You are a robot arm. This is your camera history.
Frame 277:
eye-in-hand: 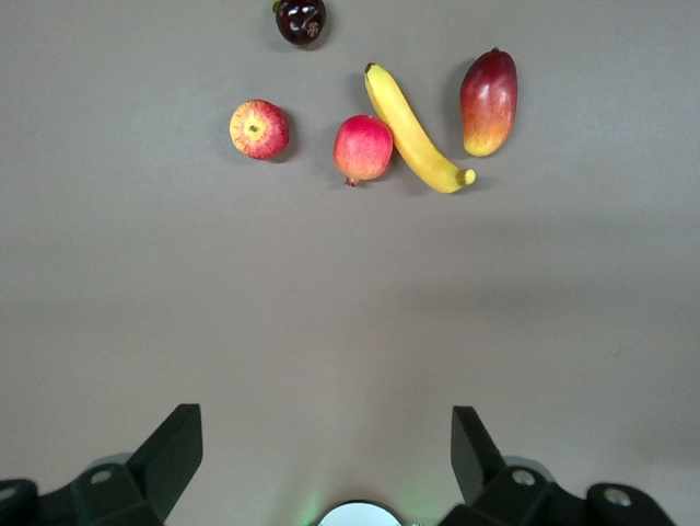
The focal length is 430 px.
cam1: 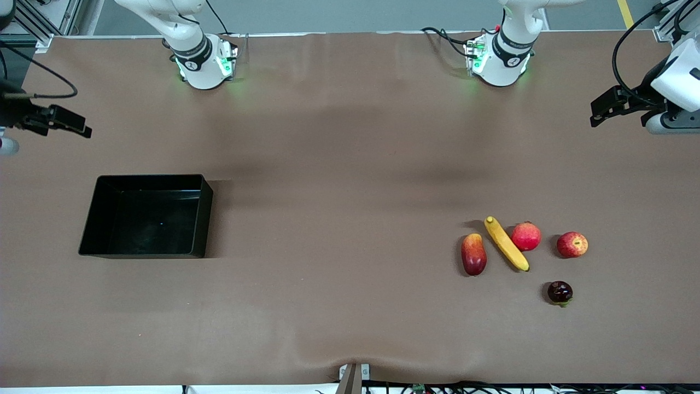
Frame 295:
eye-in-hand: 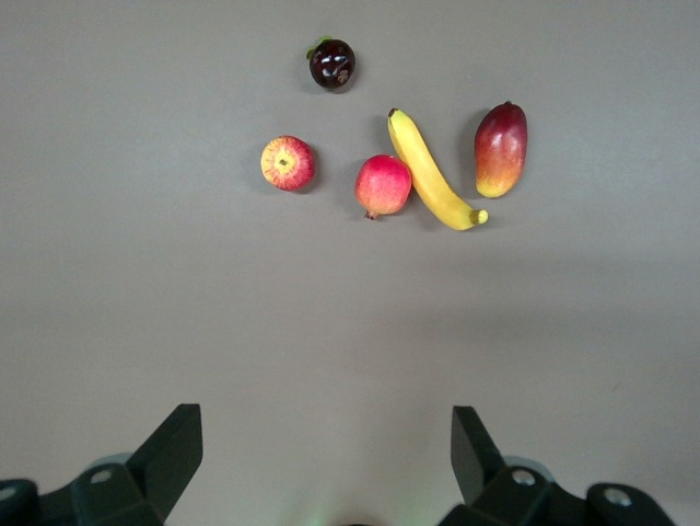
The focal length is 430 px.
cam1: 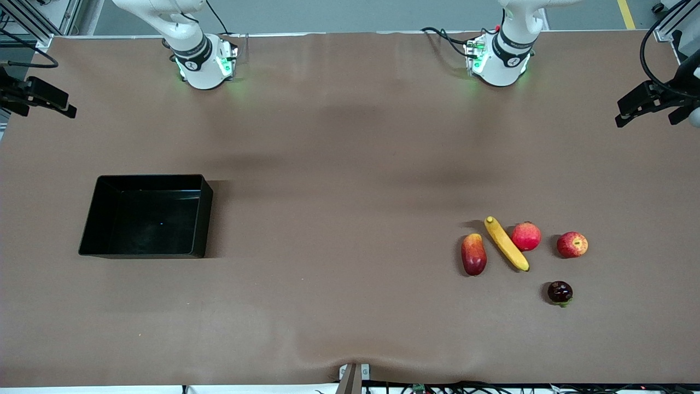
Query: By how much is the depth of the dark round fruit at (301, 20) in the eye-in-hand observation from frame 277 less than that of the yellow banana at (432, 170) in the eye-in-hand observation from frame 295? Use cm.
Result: 7.5 cm
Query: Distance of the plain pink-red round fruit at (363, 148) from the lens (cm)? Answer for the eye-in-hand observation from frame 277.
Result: 50.2 cm
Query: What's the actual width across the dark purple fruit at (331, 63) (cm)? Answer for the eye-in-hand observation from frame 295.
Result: 6.3 cm
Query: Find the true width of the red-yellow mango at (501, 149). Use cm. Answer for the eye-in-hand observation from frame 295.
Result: 6.5 cm
